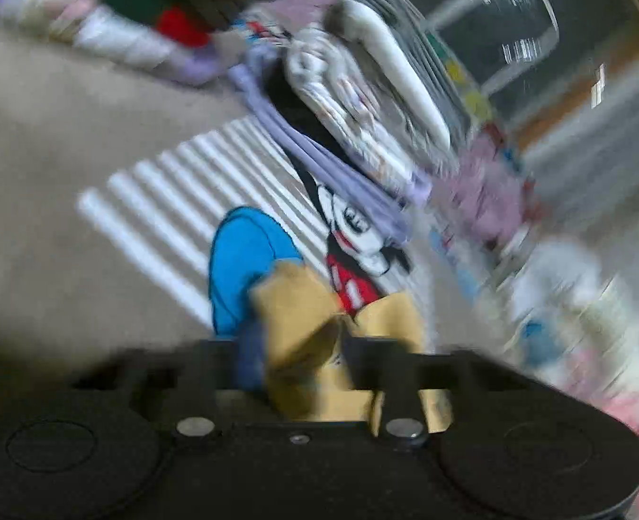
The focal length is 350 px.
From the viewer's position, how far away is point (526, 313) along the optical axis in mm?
970

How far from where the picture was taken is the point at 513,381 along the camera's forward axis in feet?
0.24

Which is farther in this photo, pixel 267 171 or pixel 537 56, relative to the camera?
pixel 537 56

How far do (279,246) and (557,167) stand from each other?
5.999 ft

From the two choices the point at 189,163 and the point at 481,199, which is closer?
the point at 189,163

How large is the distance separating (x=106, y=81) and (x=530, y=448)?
0.26 meters

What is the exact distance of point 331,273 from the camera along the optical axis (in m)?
0.27

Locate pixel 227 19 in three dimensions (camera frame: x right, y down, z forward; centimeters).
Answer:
(-6.2, -16.6, 19.8)

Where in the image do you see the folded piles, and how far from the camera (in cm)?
(360, 93), 32.1 cm

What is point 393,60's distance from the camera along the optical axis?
0.948 ft

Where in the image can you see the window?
(511, 7)

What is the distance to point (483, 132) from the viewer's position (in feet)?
4.77

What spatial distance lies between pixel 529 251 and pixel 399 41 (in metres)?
1.21

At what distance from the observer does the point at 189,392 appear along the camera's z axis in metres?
0.07

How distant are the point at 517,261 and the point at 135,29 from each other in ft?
4.58

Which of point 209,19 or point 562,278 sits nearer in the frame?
point 209,19

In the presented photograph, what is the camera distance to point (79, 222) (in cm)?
12.2

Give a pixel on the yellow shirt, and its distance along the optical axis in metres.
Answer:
(299,315), 0.149 metres

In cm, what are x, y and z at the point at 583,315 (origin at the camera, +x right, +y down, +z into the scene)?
(80.2, 17.8, 84.2)

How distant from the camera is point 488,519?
3.8cm
